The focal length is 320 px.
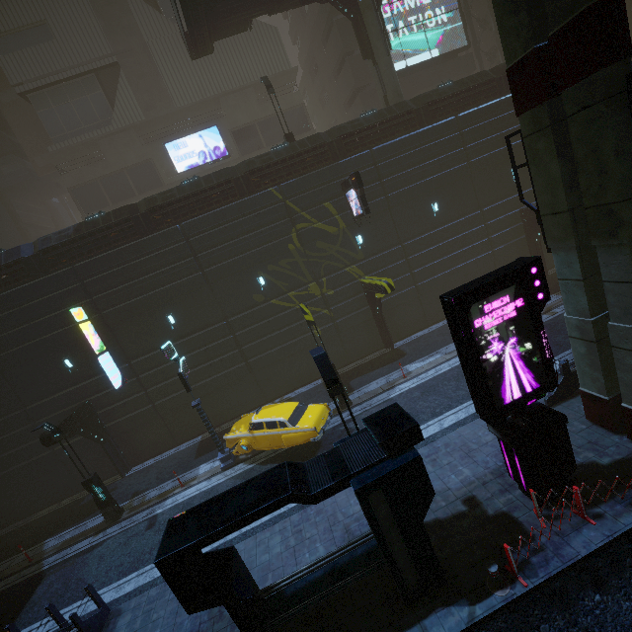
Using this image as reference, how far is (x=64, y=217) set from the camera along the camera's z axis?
40344 millimetres

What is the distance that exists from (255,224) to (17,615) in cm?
1912

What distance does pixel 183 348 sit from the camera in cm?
1862

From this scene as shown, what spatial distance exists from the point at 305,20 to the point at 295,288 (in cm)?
3471

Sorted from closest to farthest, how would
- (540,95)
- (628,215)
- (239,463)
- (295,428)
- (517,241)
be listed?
(628,215) < (540,95) < (295,428) < (239,463) < (517,241)

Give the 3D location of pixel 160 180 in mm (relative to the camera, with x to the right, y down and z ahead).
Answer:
(-15089, -13173, 30656)

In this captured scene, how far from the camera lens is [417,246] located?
2042 cm

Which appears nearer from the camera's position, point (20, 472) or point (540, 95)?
point (540, 95)

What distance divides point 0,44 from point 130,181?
1418 cm

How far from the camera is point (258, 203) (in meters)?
18.2

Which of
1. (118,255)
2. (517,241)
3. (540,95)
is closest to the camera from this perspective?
(540,95)

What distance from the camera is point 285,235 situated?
19.0 meters

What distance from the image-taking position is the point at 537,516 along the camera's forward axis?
25.5 ft

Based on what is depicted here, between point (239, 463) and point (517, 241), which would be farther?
point (517, 241)

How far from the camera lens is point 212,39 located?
842 inches

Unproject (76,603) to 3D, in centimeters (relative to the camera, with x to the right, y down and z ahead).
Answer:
(-834, 1002, 1100)

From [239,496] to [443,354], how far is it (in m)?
13.7

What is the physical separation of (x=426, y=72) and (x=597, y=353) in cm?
3158

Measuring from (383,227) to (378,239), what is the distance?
801mm

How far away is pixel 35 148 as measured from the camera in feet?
101

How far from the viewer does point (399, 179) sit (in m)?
19.5

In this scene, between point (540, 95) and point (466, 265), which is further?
point (466, 265)

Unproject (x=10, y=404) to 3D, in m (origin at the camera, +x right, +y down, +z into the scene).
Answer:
(-16.97, 4.91, 17.55)
